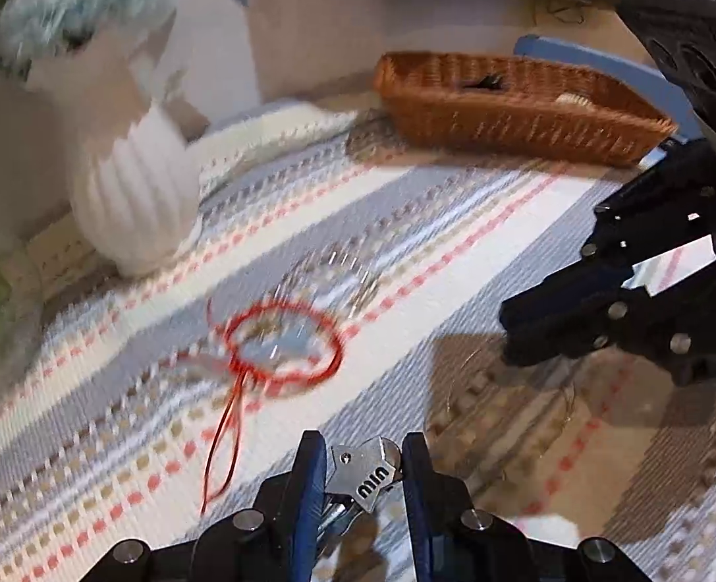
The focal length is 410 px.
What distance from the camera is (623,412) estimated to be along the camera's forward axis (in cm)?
15.8

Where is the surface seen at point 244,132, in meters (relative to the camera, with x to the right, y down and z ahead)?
(-0.111, -0.158, 0.367)

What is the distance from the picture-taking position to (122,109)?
199mm

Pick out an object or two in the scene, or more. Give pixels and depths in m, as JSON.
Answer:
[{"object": "striped cloth", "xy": [120, 467], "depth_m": 0.163}, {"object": "wicker basket", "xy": [508, 105], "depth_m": 0.285}, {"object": "small silver hair clip", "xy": [367, 475], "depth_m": 0.112}]

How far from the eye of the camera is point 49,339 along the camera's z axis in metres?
0.234

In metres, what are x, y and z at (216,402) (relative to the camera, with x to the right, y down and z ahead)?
(-0.070, 0.054, 0.186)

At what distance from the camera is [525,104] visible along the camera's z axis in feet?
0.928

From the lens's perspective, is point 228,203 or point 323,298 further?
point 228,203

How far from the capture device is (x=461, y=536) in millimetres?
70

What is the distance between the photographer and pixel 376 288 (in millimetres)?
233

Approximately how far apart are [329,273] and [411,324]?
6.4cm

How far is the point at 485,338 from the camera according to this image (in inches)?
7.86

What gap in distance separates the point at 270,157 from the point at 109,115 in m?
0.190

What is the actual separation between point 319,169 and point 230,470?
0.266 m

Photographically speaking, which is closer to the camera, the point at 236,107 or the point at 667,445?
the point at 667,445

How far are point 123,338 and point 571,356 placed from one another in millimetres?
245

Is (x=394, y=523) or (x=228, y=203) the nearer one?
(x=394, y=523)

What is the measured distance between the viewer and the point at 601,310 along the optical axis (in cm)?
12.3
